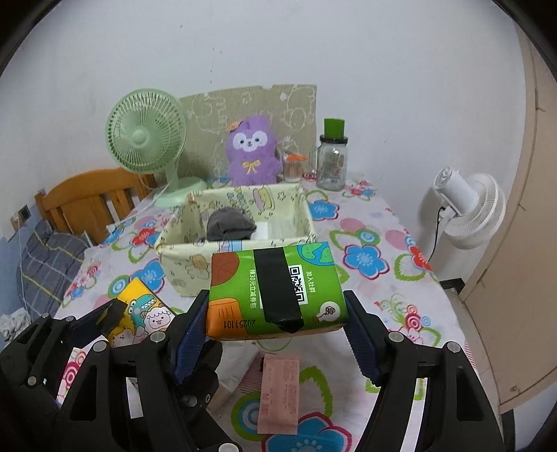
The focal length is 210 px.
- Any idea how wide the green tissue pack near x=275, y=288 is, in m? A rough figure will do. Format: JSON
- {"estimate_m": 0.07}
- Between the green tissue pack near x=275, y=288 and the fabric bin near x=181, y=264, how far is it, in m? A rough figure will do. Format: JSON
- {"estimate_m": 0.17}
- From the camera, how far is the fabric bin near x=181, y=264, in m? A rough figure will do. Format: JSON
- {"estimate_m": 0.24}
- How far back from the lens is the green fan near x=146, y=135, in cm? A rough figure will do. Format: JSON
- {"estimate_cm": 37}
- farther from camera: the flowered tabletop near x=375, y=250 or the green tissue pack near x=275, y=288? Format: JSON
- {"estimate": "flowered tabletop"}
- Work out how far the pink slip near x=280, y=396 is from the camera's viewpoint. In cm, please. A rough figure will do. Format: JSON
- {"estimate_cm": 17}
